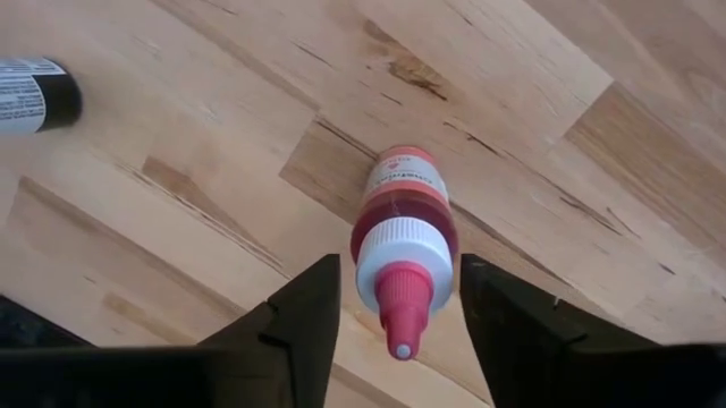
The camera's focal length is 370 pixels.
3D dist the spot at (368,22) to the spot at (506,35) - 6.1 centimeters.
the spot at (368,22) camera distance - 16.2 centimeters.
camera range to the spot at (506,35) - 15.9 centimeters.
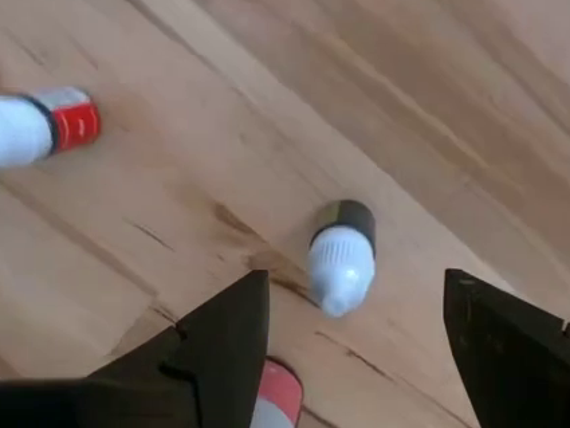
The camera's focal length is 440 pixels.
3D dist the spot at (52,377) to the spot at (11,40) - 13.7 centimeters.
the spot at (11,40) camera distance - 14.1 centimeters.
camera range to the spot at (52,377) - 19.5 centimeters.
